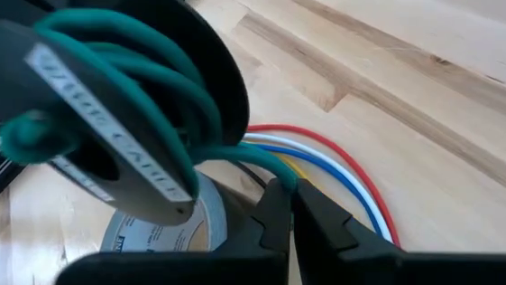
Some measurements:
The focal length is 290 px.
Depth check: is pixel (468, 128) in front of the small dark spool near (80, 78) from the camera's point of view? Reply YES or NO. NO
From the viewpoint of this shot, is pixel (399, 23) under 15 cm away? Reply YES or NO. NO
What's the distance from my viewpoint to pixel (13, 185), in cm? approximately 46.5 cm
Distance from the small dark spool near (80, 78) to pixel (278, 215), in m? approximately 0.054 m
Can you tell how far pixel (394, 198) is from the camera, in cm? approximately 19.5 cm
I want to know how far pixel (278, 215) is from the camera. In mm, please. approximately 74 mm
